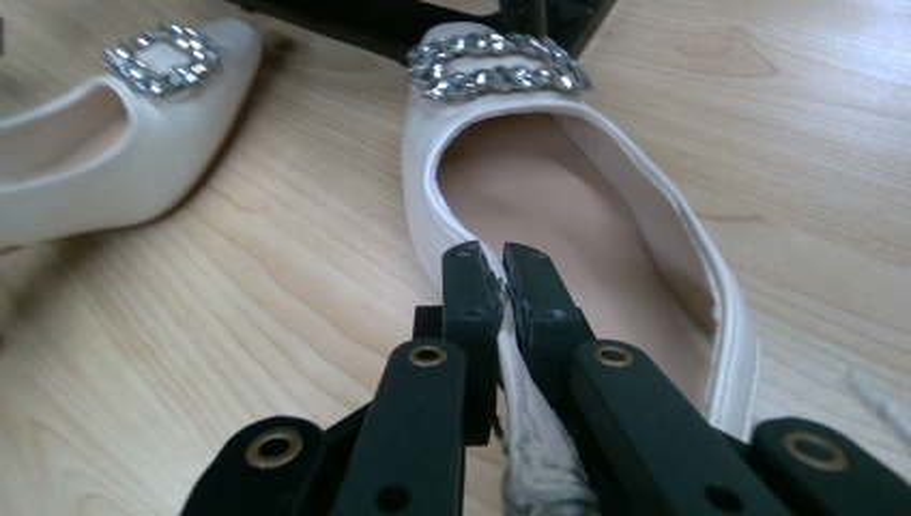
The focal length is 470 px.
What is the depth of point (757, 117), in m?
0.174
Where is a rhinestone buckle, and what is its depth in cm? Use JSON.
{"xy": [155, 82], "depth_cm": 20.0}
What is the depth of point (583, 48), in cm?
20.5
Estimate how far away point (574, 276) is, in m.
0.167
